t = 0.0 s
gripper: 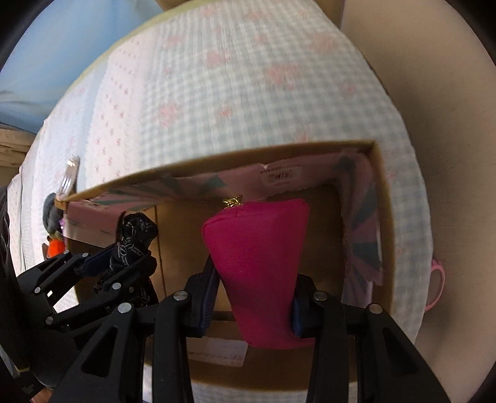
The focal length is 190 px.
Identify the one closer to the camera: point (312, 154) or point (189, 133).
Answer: point (312, 154)
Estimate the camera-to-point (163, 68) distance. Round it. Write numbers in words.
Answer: twenty-five centimetres
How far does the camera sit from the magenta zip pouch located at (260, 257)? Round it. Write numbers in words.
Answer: nine centimetres
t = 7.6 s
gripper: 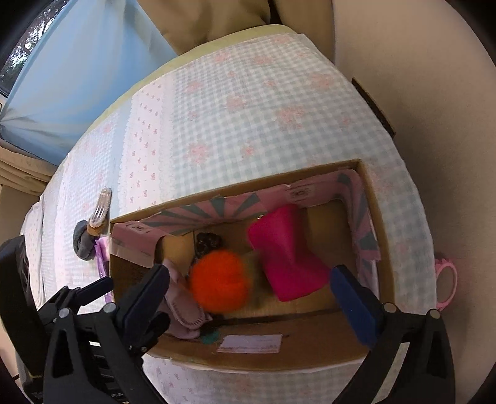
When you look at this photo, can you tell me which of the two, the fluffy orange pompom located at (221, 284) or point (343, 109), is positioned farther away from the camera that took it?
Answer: point (343, 109)
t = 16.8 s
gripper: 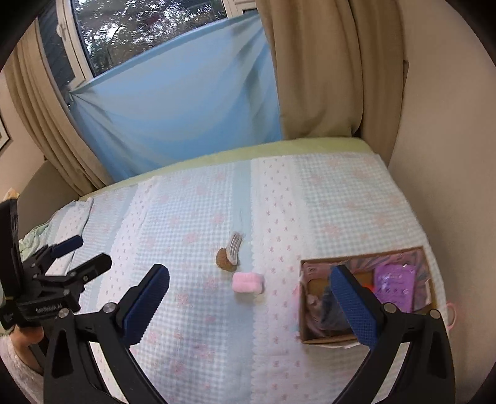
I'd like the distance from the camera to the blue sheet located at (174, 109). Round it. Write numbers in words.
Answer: eighty-three centimetres
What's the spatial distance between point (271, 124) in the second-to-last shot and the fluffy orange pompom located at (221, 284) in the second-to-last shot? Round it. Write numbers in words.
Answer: twenty-five centimetres
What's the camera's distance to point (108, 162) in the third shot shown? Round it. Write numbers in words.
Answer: one hundred six centimetres
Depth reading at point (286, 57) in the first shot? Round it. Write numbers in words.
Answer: twenty centimetres
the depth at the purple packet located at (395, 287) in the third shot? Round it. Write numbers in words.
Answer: thirty-one centimetres
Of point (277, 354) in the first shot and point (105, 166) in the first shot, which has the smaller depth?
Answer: point (277, 354) in the first shot
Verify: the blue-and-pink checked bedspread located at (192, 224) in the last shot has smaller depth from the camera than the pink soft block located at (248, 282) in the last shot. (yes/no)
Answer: no
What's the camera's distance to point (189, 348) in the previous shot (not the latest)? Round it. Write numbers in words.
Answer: seventeen centimetres
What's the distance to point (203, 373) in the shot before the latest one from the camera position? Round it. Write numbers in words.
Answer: twenty-three centimetres
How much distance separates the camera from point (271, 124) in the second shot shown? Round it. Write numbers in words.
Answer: twenty-nine centimetres
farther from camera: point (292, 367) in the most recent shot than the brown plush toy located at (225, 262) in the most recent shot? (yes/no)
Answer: no
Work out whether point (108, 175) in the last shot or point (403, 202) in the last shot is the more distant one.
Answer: point (108, 175) in the last shot
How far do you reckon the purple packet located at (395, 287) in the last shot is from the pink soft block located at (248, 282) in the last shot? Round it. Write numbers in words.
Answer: thirty-five centimetres
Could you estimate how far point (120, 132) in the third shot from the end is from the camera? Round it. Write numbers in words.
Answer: twenty-six centimetres
